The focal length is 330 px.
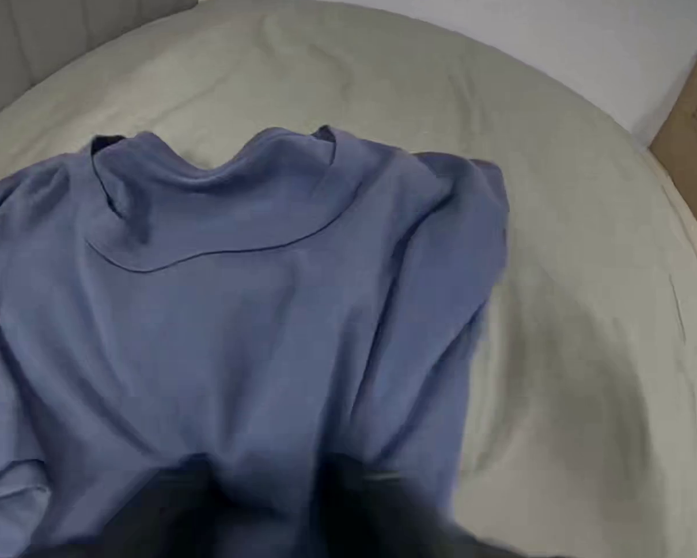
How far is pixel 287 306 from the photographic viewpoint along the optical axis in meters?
0.111

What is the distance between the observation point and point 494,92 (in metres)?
0.380

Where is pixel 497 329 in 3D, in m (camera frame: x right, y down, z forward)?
(0.073, 0.022, 0.149)

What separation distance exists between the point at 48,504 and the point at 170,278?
0.104 metres

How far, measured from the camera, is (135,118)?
198 millimetres

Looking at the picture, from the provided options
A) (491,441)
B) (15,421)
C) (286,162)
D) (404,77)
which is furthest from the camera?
(404,77)

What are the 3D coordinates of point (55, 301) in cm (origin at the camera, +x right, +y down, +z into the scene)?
(-11.5, 0.5, 9.4)

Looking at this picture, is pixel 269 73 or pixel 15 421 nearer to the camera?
pixel 15 421

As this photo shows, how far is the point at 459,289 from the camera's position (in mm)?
133

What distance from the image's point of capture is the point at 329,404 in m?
0.101

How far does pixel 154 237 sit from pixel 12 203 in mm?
96

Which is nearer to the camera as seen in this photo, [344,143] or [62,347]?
[62,347]

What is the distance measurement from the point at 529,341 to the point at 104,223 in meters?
0.207

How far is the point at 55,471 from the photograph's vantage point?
7.1 centimetres

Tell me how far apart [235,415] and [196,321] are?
36 millimetres

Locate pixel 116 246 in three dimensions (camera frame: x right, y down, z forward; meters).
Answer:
(-0.094, -0.017, 0.111)

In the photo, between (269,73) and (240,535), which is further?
(269,73)

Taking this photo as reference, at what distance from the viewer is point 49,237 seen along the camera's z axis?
105mm

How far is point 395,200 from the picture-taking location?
14.1cm

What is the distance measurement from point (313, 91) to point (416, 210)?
0.582 feet

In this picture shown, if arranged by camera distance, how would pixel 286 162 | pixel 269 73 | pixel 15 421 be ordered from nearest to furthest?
pixel 15 421 → pixel 286 162 → pixel 269 73

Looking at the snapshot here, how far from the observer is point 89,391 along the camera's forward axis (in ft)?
0.285

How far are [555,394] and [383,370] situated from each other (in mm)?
98
